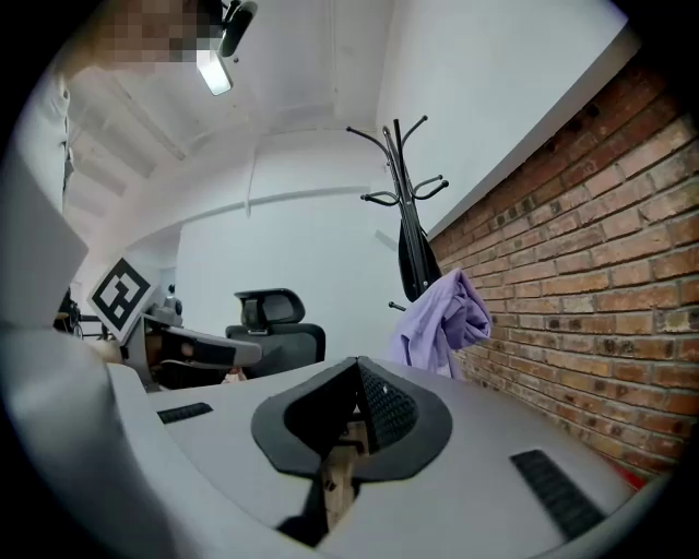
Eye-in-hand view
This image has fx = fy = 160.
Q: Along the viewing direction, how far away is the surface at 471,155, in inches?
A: 17.6
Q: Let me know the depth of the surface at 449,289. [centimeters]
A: 26.0
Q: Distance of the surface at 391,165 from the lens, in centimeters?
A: 50.1
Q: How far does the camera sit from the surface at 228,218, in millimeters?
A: 1428
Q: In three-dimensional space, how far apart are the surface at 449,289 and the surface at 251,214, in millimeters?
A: 1808
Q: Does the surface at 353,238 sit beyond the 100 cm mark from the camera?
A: yes
